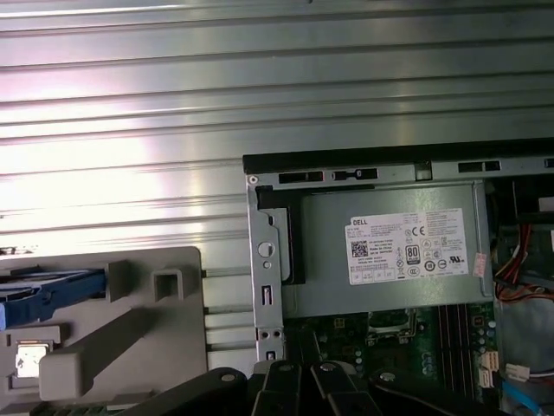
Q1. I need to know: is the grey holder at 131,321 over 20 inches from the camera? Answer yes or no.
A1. no

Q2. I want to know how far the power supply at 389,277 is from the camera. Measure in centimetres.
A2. 21.7 centimetres

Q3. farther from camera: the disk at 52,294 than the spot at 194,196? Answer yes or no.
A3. no

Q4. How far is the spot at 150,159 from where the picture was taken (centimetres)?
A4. 37.5 centimetres

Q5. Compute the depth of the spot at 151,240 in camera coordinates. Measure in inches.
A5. 14.6 inches

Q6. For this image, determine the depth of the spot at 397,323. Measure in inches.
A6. 13.8 inches

